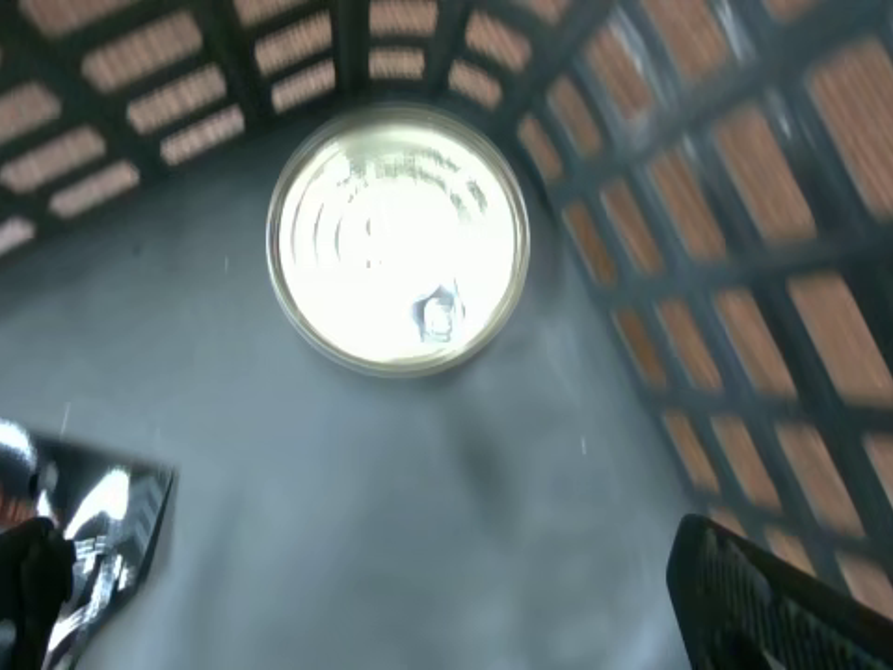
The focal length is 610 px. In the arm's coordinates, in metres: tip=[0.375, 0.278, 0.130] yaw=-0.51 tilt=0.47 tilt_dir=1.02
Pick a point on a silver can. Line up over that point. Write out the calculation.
Silver can: at (399, 224)
Spot straight below the gripper: (360, 440)
Offset right in the image ≈ 0.012 m
Offset up in the image ≈ 0.072 m
Image right, in the arm's axes = (cos(yaw), sin(yaw)) = (cos(-0.51), sin(-0.51)) = (0.873, -0.488)
Image up, in the arm's axes = (-sin(yaw), cos(yaw)) = (0.488, 0.873)
Move = offset right × image right + offset up × image up = 0.012 × (0.873, -0.488) + 0.072 × (0.488, 0.873) = (0.046, 0.057) m
Target = tip + move = (0.375, 0.278) + (0.046, 0.057) = (0.421, 0.335) m
Distance to move = √(0.046² + 0.057²) = 0.073 m
Already lined up (within 0.02 m)? 0.073 ≥ 0.02, so no
